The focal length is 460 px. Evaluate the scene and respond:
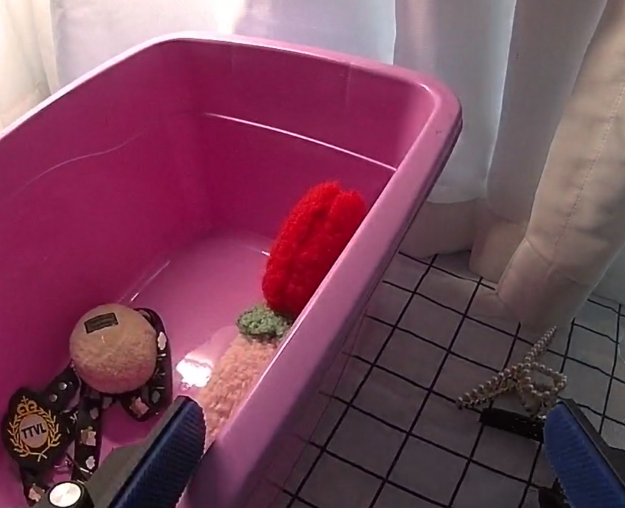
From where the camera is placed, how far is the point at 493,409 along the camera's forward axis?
0.296 meters

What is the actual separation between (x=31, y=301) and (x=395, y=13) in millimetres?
319

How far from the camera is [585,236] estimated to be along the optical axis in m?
0.265

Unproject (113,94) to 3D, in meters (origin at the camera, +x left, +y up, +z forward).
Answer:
(0.148, 0.116, 0.300)

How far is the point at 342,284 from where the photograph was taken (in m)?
0.146

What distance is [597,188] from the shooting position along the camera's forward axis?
0.242 meters

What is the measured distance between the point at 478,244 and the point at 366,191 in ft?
0.413

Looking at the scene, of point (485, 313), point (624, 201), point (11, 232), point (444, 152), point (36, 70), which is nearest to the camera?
point (444, 152)

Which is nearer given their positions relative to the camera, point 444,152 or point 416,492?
point 444,152

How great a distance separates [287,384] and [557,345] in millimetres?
296

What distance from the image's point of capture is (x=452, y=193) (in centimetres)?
34.6

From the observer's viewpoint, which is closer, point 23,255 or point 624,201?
point 624,201

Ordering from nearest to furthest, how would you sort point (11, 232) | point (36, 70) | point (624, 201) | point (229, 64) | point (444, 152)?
point (444, 152) < point (624, 201) < point (11, 232) < point (229, 64) < point (36, 70)

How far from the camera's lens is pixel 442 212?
0.362 metres

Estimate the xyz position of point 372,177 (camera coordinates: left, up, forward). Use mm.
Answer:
(-40, 52, 303)

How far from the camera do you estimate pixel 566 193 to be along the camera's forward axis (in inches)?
10.44

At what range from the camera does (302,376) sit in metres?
0.125

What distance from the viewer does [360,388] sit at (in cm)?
31.7

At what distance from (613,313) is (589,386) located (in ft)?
0.301

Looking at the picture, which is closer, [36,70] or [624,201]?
[624,201]

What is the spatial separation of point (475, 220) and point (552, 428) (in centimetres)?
29.2

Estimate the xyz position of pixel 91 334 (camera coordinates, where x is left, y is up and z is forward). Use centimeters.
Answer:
(15.5, -5.3, 28.9)

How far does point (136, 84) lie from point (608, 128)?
1.055ft
